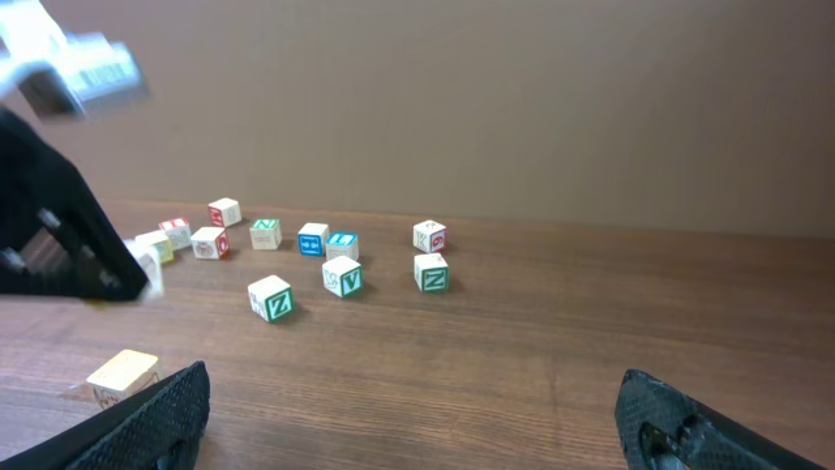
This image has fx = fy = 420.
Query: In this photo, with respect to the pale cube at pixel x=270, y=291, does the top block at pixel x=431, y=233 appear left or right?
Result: Right.
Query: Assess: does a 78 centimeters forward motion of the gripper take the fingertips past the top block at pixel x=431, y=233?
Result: Yes.
